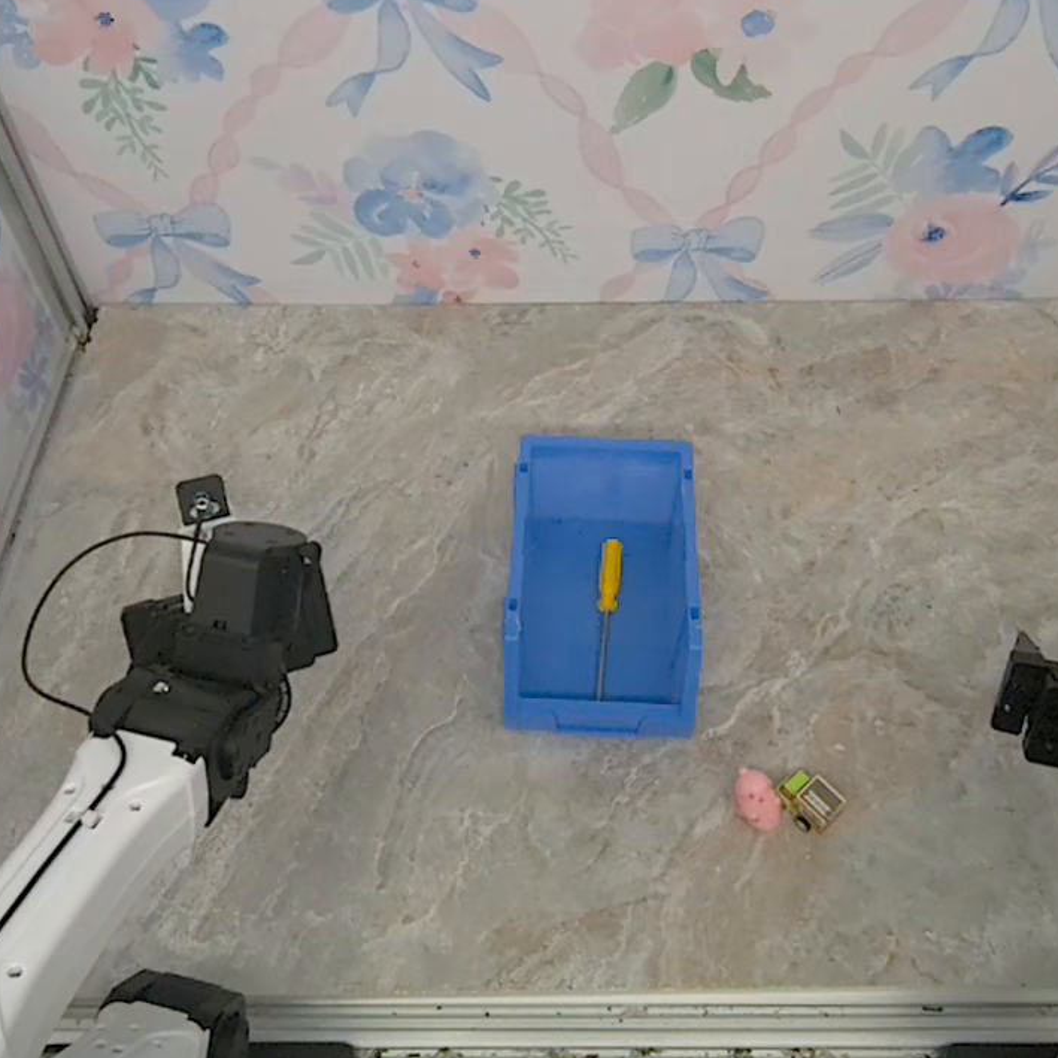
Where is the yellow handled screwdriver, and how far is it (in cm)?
(614, 560), 101.0 cm
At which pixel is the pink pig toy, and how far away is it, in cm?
(755, 799), 86.1 cm
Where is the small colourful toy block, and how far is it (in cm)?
(811, 805), 85.2 cm
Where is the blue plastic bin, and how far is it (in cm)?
(569, 667), 95.2 cm
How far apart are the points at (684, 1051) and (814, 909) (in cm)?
14.0
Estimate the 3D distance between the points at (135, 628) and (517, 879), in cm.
34.5
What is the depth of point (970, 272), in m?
1.226
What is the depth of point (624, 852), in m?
0.865
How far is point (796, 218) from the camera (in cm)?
116.6
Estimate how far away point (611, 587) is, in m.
0.998
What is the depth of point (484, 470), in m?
1.094
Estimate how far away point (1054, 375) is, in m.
1.169
